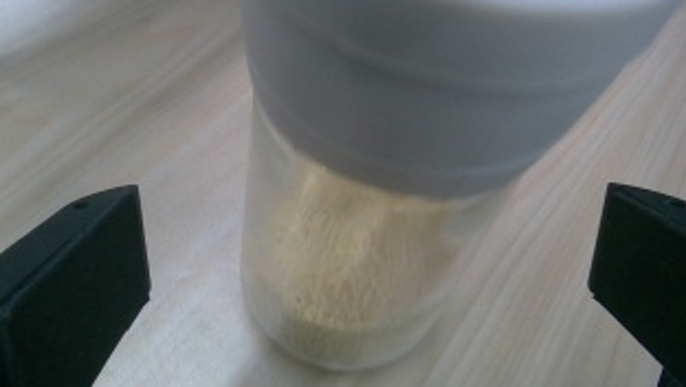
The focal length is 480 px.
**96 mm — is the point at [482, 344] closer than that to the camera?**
No.

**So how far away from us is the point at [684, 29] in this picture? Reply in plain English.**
Approximately 292 mm.

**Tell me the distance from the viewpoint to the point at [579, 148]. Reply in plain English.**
The camera is 230 mm from the point at [579, 148].

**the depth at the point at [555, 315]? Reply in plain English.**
It's about 184 mm away.

